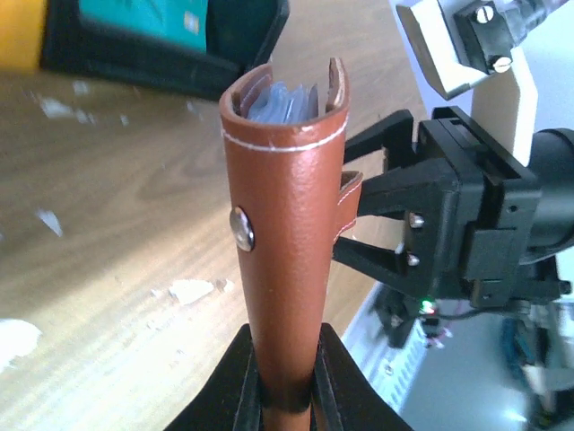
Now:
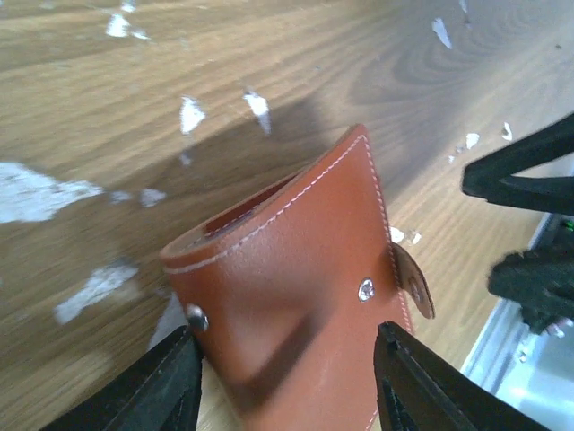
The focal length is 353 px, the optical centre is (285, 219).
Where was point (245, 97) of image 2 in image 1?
[36, 216]
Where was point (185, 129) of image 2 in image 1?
out of view
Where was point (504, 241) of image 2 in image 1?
[345, 273]
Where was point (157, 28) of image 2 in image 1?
out of view
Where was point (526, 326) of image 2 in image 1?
[392, 341]
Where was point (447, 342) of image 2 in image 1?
hidden
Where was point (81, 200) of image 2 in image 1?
out of view
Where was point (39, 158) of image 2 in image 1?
out of view
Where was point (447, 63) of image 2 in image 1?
hidden
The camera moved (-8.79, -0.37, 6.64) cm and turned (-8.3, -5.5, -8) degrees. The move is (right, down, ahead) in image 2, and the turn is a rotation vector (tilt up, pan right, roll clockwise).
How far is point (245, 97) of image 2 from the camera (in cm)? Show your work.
Same point in image 1: (36, 216)
Lens distortion: small
Without the rotation = (36, 216) rotated by (8.3, 5.5, 8) degrees = (86, 135)
Parallax in x = 86 − 245 = -159 px
Pixels from centre = 86 − 285 = -199 px
Depth = (focal length × move right − pixels from centre × move ahead) / parallax = (353 × (-8.79) − (-199) × 6.64) / (-159) = (-3102.87 − (-1321.36)) / (-159) = -1781.51 / (-159) = 11.2 cm
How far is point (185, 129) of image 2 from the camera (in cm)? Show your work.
Same point in image 1: out of view, so can't triangulate
Estimated depth ≈ 9.7 cm
